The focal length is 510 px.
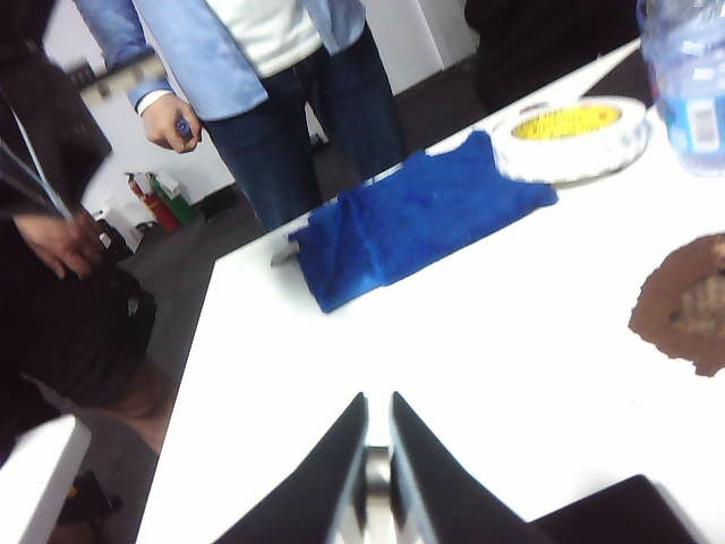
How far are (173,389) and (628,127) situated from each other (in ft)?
2.755

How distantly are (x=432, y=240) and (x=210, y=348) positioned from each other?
0.228 meters

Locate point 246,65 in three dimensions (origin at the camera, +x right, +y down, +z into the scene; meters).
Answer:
(-0.201, -0.338, 0.850)

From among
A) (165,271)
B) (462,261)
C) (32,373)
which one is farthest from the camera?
(165,271)

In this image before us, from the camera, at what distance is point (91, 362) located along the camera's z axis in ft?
2.587

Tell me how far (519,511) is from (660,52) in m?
0.285

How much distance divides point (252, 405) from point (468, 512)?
333 millimetres

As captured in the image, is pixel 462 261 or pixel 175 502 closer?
pixel 175 502

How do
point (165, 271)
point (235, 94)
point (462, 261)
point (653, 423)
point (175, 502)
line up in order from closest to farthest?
1. point (653, 423)
2. point (175, 502)
3. point (462, 261)
4. point (235, 94)
5. point (165, 271)

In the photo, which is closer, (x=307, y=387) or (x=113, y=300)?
(x=307, y=387)

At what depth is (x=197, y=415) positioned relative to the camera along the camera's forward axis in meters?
0.395

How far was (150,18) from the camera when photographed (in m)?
0.802

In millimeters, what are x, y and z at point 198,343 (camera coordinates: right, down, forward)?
(-161, 69, 489)

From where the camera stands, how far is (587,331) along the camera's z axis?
0.284 m

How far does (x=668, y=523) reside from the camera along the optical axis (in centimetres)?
17.3

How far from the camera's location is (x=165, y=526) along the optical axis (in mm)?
314

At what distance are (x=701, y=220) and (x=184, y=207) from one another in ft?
10.920

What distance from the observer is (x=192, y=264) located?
2586 millimetres

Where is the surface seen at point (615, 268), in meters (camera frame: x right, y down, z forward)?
(0.150, -0.002, 0.315)

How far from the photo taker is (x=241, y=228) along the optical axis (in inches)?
106.29

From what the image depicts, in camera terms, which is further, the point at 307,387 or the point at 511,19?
the point at 511,19

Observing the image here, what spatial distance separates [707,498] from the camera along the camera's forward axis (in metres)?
0.193

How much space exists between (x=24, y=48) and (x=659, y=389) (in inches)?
13.25
